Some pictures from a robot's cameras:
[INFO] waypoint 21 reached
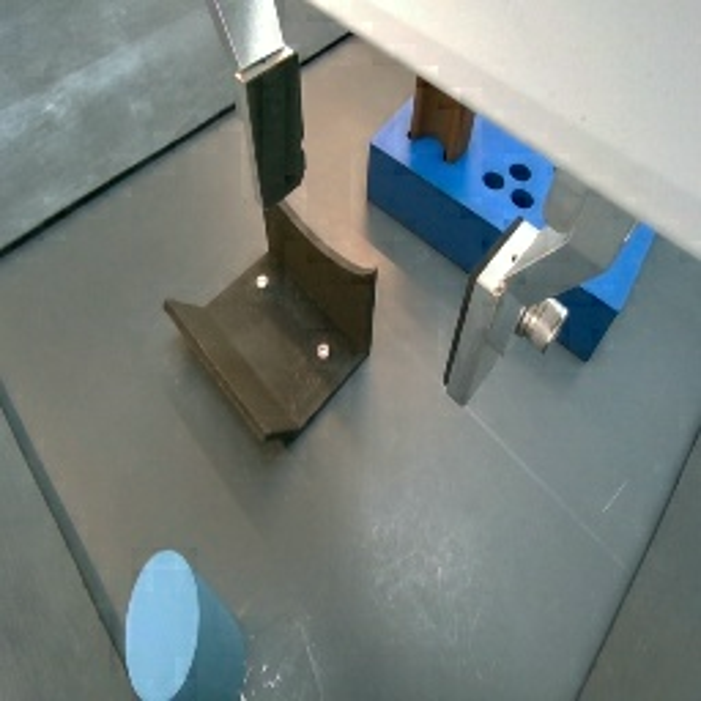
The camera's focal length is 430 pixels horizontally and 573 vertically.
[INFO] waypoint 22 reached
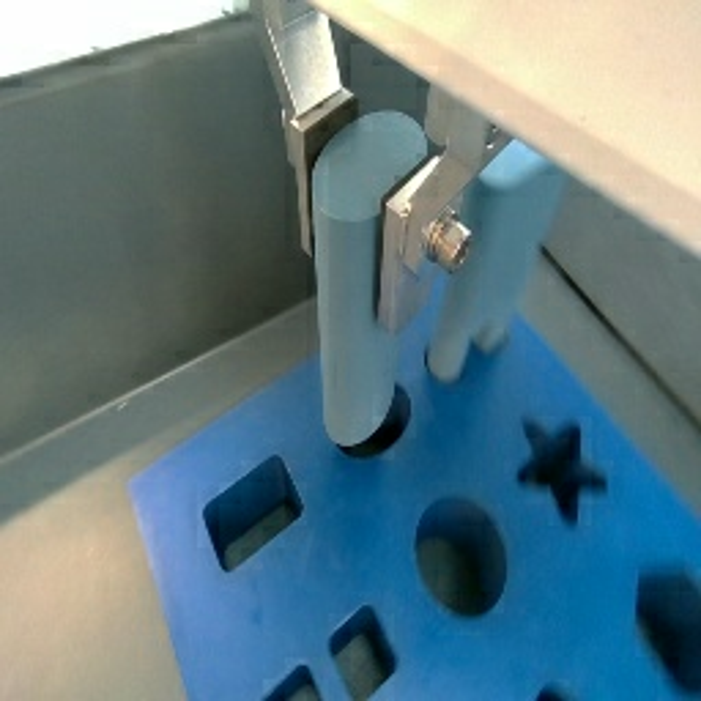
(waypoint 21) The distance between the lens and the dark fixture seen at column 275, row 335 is 34.5 cm.
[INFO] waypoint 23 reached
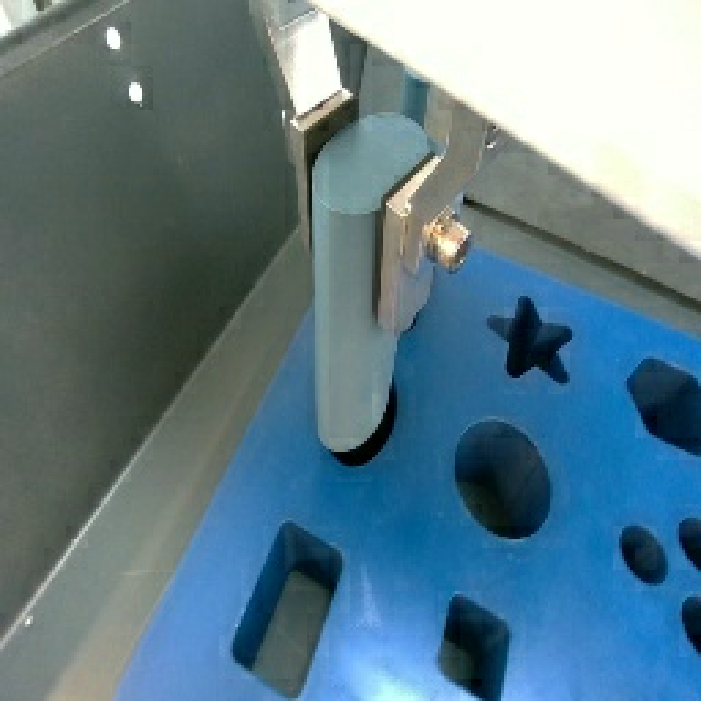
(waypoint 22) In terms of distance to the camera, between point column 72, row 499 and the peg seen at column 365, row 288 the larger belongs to point column 72, row 499.
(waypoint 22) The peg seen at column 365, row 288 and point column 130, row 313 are 19.9 cm apart.
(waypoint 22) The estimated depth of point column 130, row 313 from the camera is 27.1 cm.
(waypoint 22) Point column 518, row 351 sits 25.2 cm from the camera.
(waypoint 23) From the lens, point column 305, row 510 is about 17.9 cm away.
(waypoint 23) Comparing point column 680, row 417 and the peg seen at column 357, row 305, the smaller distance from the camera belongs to the peg seen at column 357, row 305.
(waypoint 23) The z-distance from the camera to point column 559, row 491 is 18.6 cm.
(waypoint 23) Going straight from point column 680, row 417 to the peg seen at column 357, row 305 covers 20.2 cm.
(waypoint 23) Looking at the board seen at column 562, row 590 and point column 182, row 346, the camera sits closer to the board seen at column 562, row 590.
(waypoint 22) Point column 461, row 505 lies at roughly 21.5 cm from the camera.
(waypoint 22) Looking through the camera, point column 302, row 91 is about 12.4 cm away.
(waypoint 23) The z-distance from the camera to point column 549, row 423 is 20.2 cm.
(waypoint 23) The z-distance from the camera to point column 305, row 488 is 18.3 cm.
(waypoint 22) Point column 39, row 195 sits 22.3 cm from the camera.
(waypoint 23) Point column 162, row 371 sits 25.0 cm from the camera.
